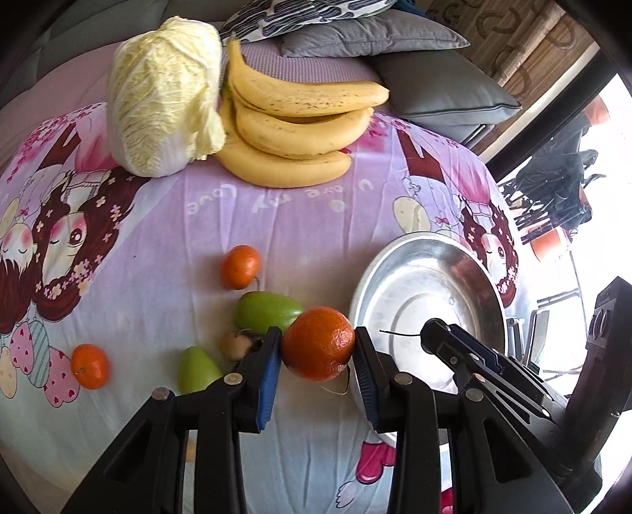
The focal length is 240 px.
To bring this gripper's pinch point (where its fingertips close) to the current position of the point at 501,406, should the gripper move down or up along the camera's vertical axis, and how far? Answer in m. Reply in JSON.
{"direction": "down", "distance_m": 0.023}

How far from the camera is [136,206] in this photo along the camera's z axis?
19.3cm

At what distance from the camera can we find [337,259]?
9.14 inches

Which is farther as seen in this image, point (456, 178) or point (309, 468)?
point (456, 178)

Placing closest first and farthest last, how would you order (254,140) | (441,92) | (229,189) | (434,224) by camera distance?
(254,140)
(229,189)
(434,224)
(441,92)

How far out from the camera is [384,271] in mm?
227

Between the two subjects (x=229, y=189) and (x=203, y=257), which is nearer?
(x=203, y=257)

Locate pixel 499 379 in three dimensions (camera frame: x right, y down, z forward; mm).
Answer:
(101, 59, 94)

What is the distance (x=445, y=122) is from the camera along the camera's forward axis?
1.261 ft

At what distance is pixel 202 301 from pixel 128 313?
74 mm

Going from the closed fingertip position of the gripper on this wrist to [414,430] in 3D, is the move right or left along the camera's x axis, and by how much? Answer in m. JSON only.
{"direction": "right", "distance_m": 0.028}

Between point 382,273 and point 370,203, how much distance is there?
0.287 ft

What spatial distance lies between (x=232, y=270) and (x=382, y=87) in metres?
0.249

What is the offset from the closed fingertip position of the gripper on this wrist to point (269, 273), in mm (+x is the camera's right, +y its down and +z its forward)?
(-40, -33, 81)

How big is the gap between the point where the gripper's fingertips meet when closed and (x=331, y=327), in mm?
33

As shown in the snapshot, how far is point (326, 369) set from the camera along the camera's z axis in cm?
9.7

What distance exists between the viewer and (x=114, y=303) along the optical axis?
16.1cm

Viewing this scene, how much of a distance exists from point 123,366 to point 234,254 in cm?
14.2

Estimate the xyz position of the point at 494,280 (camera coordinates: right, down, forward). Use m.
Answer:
(0.269, 0.013, 0.289)

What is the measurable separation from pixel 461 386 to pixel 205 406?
0.127 m

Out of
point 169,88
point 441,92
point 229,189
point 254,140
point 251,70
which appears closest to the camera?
point 169,88

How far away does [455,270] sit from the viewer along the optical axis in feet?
0.862

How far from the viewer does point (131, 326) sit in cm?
16.1

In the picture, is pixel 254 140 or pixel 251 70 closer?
pixel 251 70

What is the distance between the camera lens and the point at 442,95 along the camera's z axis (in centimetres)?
33.0

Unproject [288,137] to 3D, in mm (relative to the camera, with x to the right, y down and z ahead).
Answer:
(-25, -126, 201)

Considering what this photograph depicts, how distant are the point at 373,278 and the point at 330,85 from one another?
0.192m
